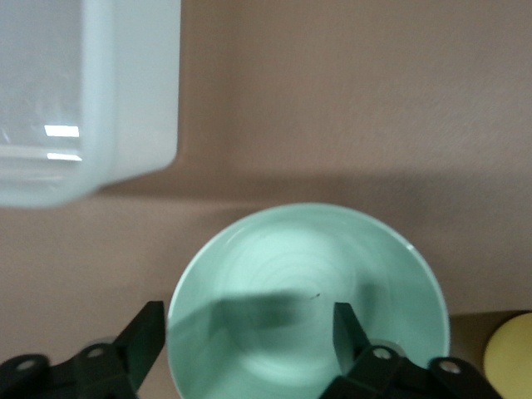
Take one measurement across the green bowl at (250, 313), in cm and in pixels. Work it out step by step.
Actual span ≈ 11.8 cm
Edges: (167, 339), (426, 264)
Span in pixels = √((426 - 167)² + (339 - 264)²) = 270 px
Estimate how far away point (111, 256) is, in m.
0.177
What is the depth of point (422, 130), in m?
0.173
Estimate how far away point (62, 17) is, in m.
0.165
